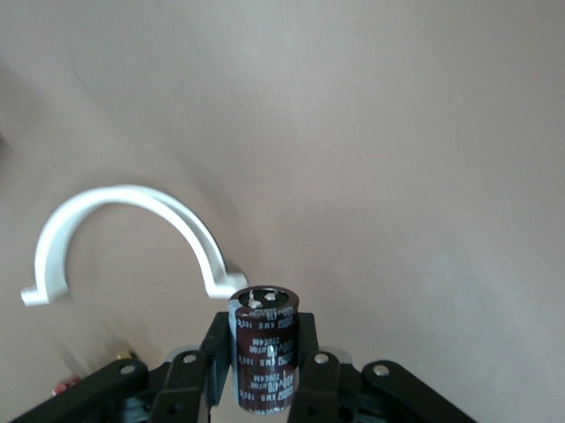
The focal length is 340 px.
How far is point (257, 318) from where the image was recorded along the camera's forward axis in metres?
0.129

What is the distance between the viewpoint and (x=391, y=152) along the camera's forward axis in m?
0.253

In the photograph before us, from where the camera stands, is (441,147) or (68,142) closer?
(441,147)

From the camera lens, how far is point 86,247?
1.005 ft

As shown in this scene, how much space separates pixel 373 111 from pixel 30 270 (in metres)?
0.339

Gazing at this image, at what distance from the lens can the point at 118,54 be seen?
0.877ft

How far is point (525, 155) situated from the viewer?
0.241 metres

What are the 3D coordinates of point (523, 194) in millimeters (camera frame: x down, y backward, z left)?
(-15, -246, -173)

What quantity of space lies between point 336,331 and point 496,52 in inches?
9.42

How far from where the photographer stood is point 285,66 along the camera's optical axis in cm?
25.2

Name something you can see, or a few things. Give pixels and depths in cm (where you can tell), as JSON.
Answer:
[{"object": "dark brown electrolytic capacitor", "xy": [263, 352], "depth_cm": 13.1}, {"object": "white half-ring clamp", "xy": [129, 195]}]

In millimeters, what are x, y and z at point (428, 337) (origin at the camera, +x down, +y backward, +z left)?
(100, -278, -117)

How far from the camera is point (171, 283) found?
30.1 cm

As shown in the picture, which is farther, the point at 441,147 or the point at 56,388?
the point at 56,388

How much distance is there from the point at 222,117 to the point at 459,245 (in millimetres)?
207

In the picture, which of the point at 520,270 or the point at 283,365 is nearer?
the point at 283,365

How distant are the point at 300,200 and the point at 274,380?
6.18 inches

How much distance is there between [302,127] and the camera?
25.9cm
